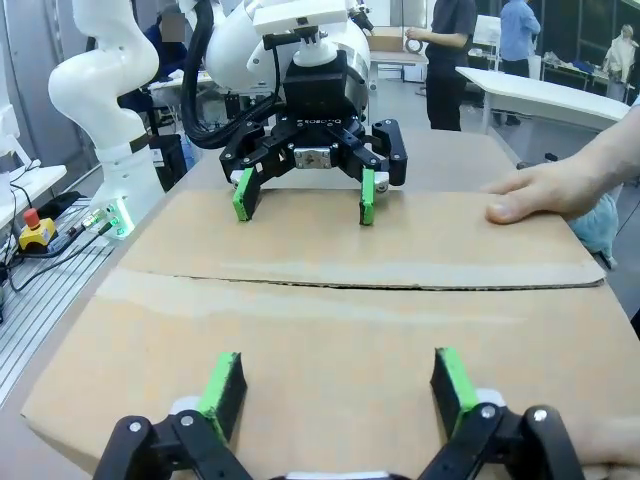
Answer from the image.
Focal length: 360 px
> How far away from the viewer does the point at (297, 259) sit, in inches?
roughly 9.1 inches
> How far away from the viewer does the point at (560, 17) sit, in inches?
roughly 148.0 inches
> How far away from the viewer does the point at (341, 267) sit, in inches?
roughly 8.8 inches
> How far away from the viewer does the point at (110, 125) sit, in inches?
roughly 22.2 inches
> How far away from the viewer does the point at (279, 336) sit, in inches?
roughly 6.5 inches
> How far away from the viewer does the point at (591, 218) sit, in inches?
roughly 57.9 inches
